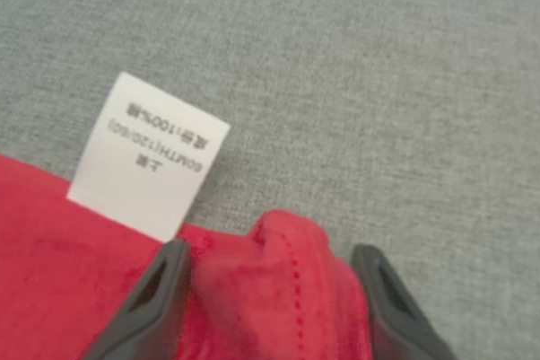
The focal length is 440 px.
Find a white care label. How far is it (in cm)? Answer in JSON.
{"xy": [149, 155], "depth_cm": 9.5}
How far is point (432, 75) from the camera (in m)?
0.128
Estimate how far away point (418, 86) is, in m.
0.126
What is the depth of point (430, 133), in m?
0.118
